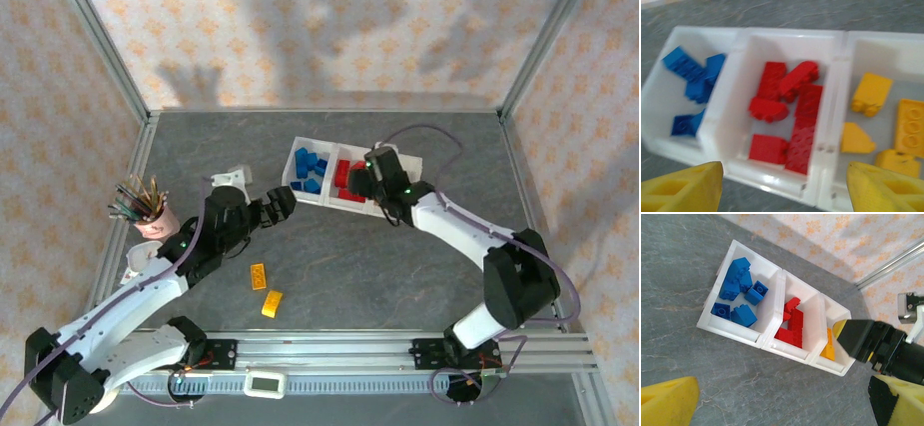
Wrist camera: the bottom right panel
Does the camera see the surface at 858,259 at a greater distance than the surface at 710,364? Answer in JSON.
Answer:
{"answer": true}
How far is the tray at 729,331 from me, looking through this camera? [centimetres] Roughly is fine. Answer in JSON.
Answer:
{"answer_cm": 30}
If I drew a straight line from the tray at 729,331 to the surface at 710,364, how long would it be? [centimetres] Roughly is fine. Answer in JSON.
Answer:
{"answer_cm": 6}
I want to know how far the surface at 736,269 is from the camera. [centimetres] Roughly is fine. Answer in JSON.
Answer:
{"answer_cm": 32}
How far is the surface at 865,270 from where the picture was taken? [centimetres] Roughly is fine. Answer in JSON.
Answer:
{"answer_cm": 79}
